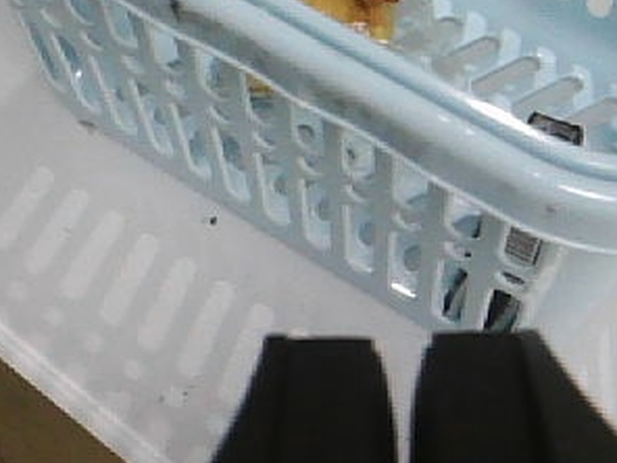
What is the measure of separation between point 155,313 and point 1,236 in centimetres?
7.4

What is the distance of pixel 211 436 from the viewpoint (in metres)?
0.396

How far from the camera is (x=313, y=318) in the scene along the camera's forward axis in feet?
1.372

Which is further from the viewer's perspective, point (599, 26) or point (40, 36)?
point (599, 26)

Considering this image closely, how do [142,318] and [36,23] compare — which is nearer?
[36,23]

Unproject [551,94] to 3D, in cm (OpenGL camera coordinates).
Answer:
(11.2, 6.3, -46.3)

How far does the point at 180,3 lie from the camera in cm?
26.0

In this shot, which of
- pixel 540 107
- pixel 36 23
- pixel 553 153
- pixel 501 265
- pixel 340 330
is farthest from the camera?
pixel 540 107

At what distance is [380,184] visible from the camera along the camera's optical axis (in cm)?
31.3

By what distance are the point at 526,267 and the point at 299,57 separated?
4.10 inches

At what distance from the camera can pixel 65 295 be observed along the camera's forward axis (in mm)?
423

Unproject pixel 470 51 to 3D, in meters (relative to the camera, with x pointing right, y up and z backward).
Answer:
(0.076, 0.085, -0.476)

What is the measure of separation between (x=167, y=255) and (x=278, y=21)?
0.640ft

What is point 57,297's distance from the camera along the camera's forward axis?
42.3 cm

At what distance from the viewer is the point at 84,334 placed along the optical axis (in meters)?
0.415

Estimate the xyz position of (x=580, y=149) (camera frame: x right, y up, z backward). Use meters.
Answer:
(0.064, 0.019, -0.236)

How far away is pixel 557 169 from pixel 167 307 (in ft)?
0.734

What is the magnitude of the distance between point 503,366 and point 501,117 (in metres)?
0.144

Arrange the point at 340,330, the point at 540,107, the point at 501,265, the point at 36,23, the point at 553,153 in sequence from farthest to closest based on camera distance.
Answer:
the point at 540,107 > the point at 340,330 > the point at 36,23 > the point at 501,265 > the point at 553,153

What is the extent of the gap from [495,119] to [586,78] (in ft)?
0.814

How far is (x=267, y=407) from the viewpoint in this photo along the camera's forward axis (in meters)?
0.099

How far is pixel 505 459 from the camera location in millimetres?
90
